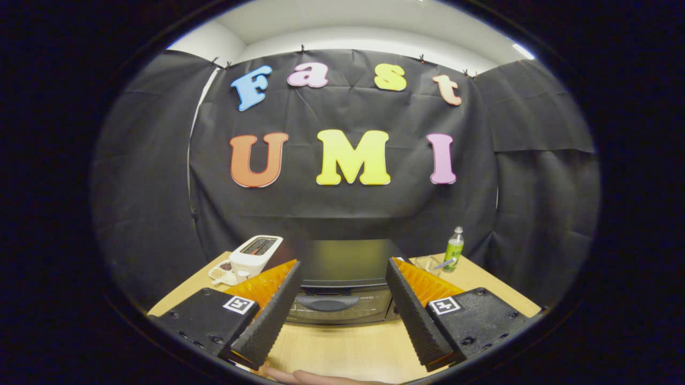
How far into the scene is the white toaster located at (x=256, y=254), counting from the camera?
40.0 centimeters
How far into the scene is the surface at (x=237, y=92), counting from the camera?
72.3 centimeters
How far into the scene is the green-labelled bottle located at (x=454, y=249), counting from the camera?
47.7 centimeters
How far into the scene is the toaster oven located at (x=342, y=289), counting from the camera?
24.8 centimeters
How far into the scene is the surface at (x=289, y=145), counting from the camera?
78.6 centimeters
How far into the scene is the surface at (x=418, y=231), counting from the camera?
79.6 centimeters
